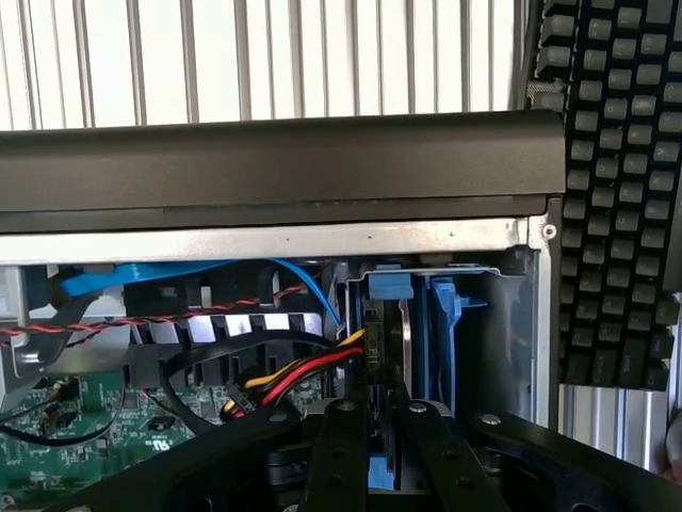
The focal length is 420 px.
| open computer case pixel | [277, 172] |
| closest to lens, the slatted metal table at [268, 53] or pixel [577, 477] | Pixel [577, 477] |
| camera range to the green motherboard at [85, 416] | 31.5 cm |
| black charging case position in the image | Not visible |
